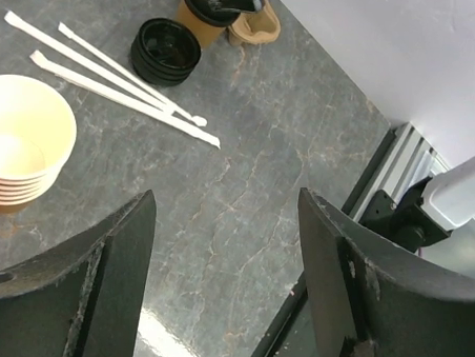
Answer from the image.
Give the lateral move that would center the gripper on the tan paper cup near (12, 126). Use centimetres.
Answer: left: 17.1 centimetres
Tell me whether the jaws would still fall short of the tan paper cup near (12, 126) once pushed 30 centimetres along their axis. (yes/no)
Answer: no
